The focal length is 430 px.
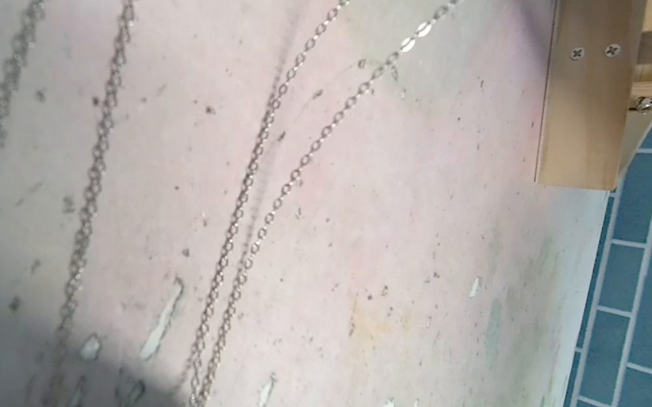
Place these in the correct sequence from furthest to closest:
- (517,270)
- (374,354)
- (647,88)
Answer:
(647,88) → (517,270) → (374,354)

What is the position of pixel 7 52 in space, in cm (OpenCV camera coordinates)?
(-4.3, -2.0, 5.1)

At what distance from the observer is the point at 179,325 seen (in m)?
0.09

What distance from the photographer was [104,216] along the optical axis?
0.07 m

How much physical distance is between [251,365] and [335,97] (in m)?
0.07

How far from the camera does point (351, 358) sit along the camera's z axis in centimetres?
15.6

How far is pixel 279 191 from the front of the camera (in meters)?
0.11

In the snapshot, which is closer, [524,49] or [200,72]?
[200,72]

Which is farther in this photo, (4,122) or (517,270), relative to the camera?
(517,270)

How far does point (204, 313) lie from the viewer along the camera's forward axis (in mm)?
92

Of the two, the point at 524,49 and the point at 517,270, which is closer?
the point at 524,49

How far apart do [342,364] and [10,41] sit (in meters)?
0.13

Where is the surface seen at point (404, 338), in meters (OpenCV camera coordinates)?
(0.029, 0.051, 0.193)

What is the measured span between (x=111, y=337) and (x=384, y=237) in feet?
0.35

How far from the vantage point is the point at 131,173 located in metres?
0.07

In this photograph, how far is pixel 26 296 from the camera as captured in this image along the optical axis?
0.06 m

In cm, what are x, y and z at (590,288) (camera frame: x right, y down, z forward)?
(36.0, 11.4, 76.9)

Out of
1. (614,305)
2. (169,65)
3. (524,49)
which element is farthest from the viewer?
(614,305)

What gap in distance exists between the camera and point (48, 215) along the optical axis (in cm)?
5.9

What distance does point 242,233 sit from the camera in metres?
0.10

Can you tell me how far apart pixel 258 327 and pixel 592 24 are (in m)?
0.28

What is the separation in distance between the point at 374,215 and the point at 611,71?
21.5cm

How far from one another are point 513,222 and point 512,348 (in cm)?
10.7
